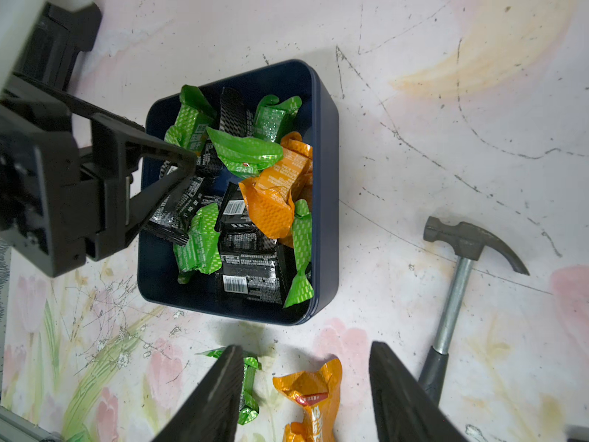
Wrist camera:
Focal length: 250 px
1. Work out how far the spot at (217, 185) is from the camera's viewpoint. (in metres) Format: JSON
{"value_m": 0.283}
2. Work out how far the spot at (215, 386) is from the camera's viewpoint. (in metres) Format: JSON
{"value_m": 0.074}
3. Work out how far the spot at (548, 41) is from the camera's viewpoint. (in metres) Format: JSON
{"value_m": 0.166}
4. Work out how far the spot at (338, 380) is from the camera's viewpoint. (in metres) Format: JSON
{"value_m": 0.212}
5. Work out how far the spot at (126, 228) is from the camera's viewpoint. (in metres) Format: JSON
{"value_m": 0.149}
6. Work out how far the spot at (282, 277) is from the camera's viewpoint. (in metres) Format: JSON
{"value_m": 0.207}
